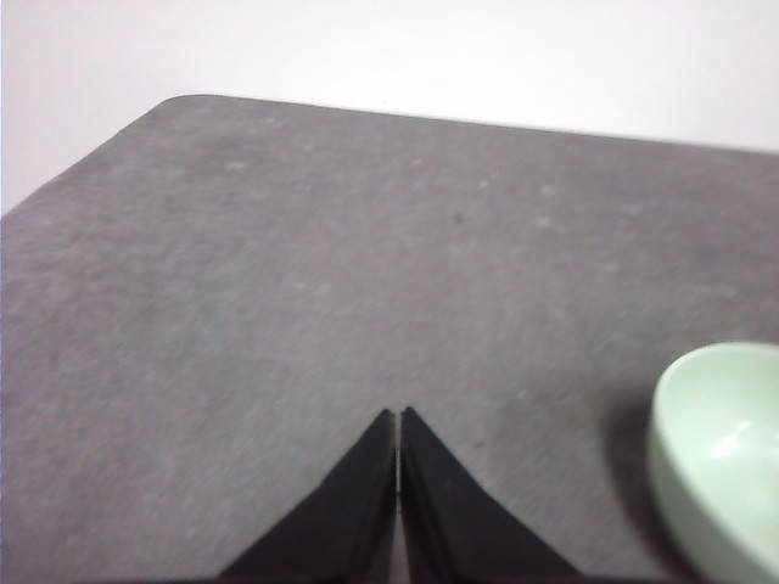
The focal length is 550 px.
Does the end effector have to travel left to line up with the green bowl at (721, 451)? Return a boolean.
false
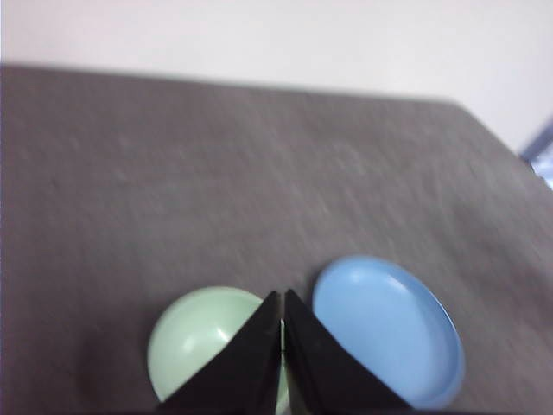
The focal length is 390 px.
Does the end effector have to travel left to line up with the green bowl at (200, 341)? Return a boolean.
true
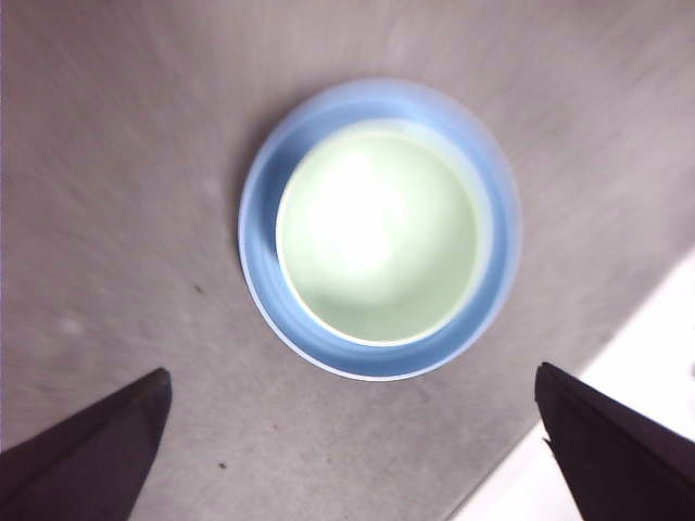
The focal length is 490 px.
Does the end effector have to travel left to line up with the plate at (261, 217)? Return a boolean.
true
